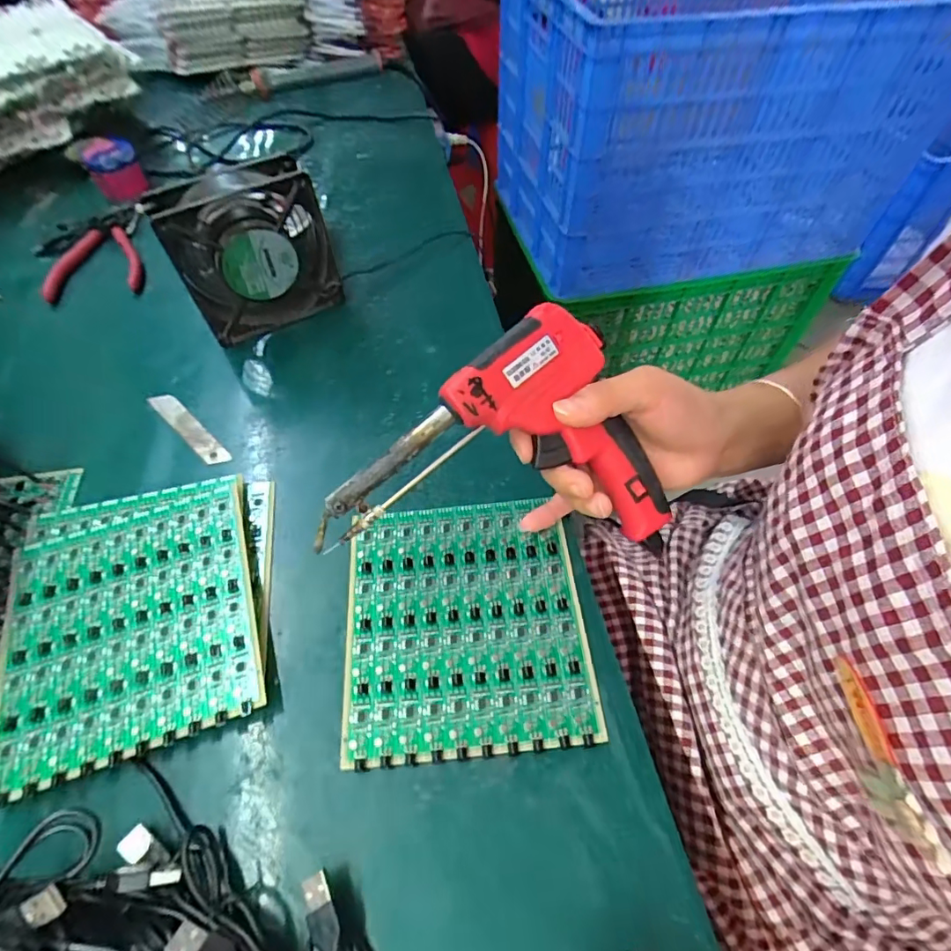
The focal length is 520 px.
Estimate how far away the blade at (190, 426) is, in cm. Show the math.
Edges: (157, 396), (222, 463)
Real span ≈ 7.3 cm
Span in the image = √((222 − 157)² + (463 − 396)²) = 93 px
Distance from the camera = focal length × real span ÷ span in the image = 520 × 7.3 ÷ 93 = 40.8 cm
